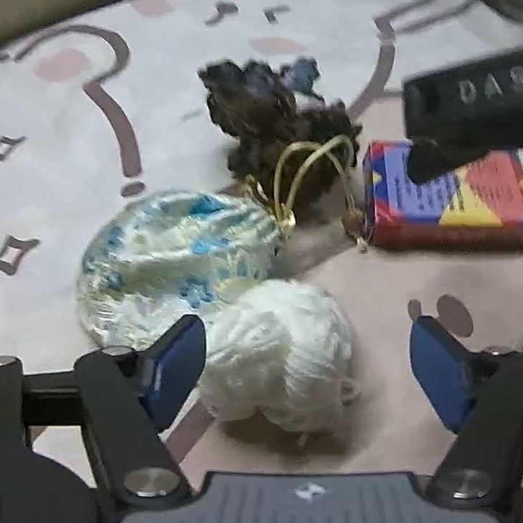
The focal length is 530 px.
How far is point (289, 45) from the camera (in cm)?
39.9
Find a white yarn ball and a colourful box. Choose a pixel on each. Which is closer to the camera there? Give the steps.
White yarn ball: at (280, 347), depth ≈ 18.3 cm
Colourful box: at (481, 205), depth ≈ 26.5 cm
Comparison: 18.3 < 26.5
Answer: white yarn ball
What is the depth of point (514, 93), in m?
0.138
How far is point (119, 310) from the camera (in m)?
0.221
